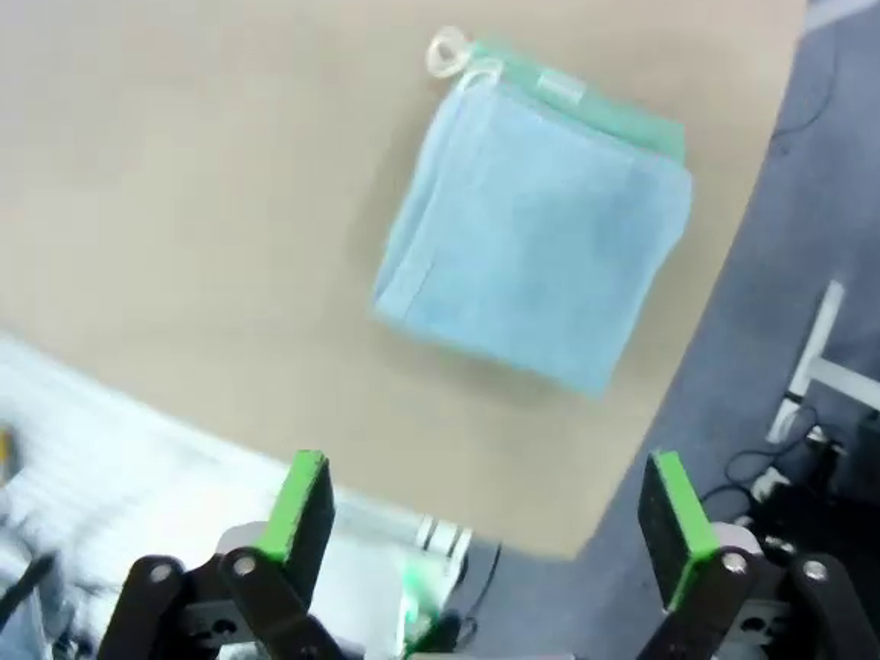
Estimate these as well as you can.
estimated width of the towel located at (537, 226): 174 mm
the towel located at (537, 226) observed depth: 365 mm
